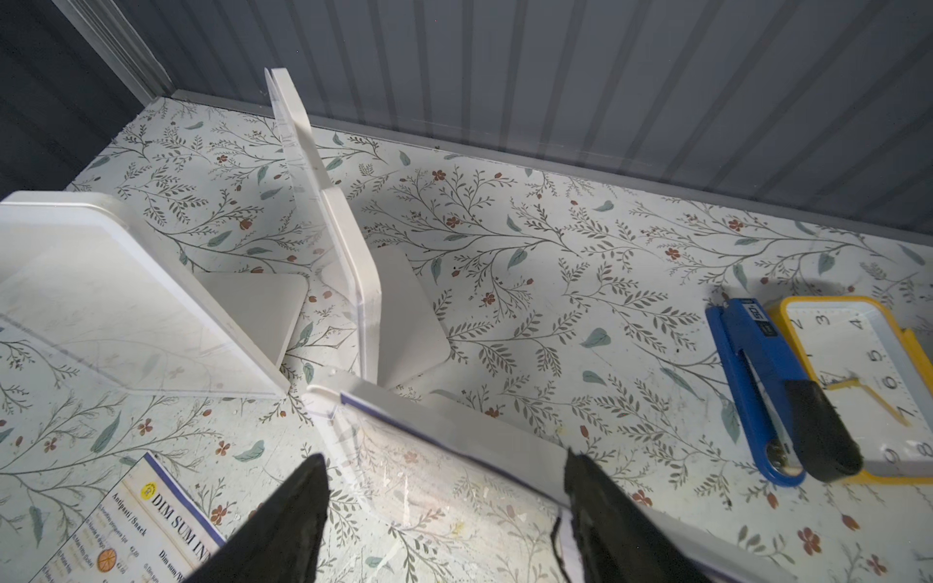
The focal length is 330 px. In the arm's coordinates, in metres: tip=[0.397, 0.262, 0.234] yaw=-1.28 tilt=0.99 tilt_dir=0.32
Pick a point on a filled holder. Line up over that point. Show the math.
Filled holder: pixel (484, 428)
Where the gripper would land: (461, 485)
Gap right in the picture ~ 0.022 m
Gap up in the picture ~ 0.043 m
Picture right, in the arm's axes = (cos(yaw), sin(yaw)) = (cos(-1.28), sin(-1.28)) = (0.287, -0.958)
Picture up, in the arm's axes = (-sin(yaw), cos(yaw)) = (0.958, 0.287)
Move = gap right * picture right + gap up * picture up = 0.022 * (0.287, -0.958) + 0.043 * (0.958, 0.287) = (0.048, -0.009) m
Target = tip + move = (0.397, 0.262) + (0.048, -0.009) = (0.445, 0.253) m
Distance to move = sqrt(0.048**2 + (-0.009)**2) = 0.049 m
Already lined up (within 0.02 m)? 0.049 >= 0.02, so no
